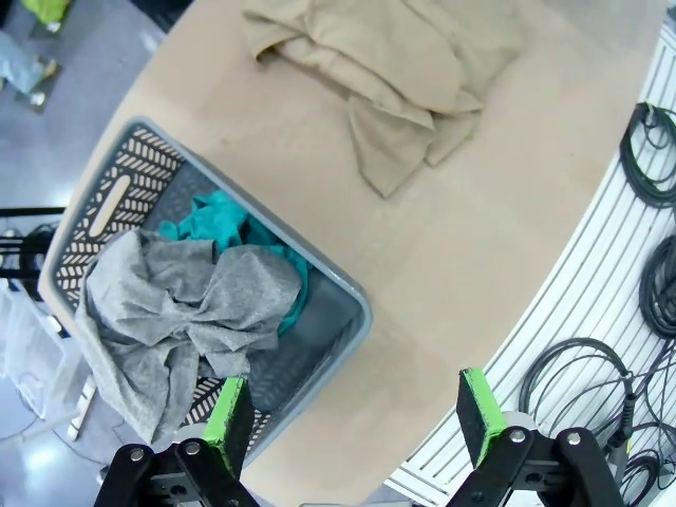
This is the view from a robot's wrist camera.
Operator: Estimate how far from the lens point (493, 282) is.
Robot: 40.8cm.
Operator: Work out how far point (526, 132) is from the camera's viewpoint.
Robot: 39.4cm.
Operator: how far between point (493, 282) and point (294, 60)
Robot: 34.2cm.
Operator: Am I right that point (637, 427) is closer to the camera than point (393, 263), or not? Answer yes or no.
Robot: No.
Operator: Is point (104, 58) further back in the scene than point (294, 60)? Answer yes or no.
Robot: Yes.
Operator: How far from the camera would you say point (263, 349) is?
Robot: 41.0cm.
